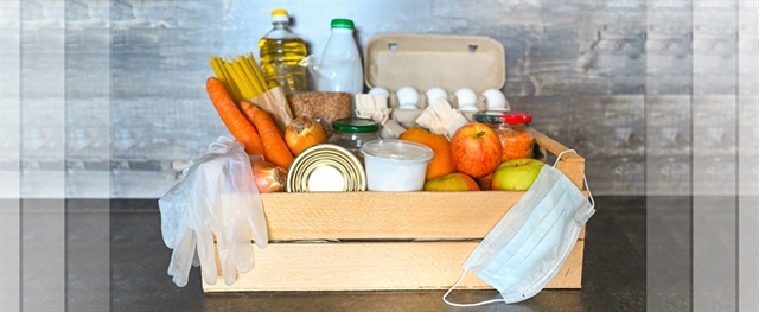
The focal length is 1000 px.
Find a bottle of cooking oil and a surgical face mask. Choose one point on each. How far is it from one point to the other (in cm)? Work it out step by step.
Bottle of cooking oil: at (282, 55), depth: about 168.1 cm
Surgical face mask: at (530, 239), depth: about 128.8 cm
Offset across the image: about 45.1 cm
Depth offset = 168.1 - 128.8 = 39.3 cm
Straight-line distance = sqrt(offset across the image^2 + depth offset^2) = sqrt(45.1^2 + 39.3^2) = 59.8 cm
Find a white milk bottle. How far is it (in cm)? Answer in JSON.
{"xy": [340, 62], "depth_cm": 163.7}
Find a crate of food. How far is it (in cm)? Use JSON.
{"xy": [399, 220], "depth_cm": 129.8}
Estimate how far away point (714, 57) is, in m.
1.808
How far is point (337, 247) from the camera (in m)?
1.305
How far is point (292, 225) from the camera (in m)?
1.299
